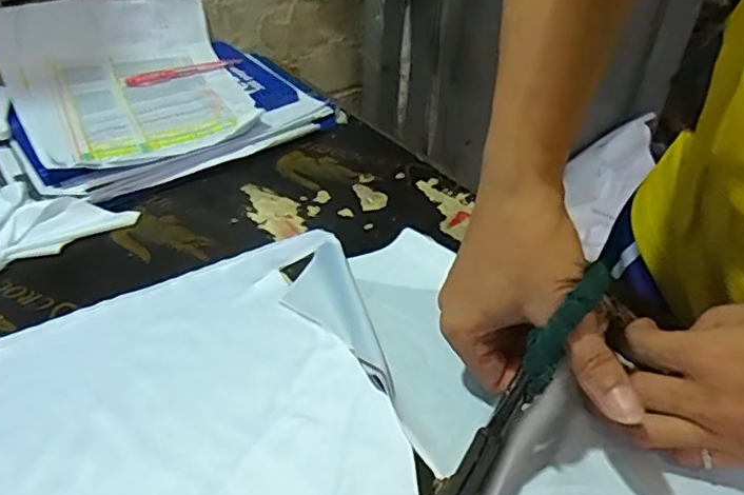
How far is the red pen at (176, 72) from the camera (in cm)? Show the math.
Edge pixels: (123, 83), (228, 64)
Physical size across the view ~ 12.4 cm
Size in the image = sqrt((228 - 123)**2 + (83 - 64)**2) = 107 px
Focal length ~ 600 px
Distance = focal length * physical size / size in the image = 600 * 12.4 / 107 = 69.5 cm
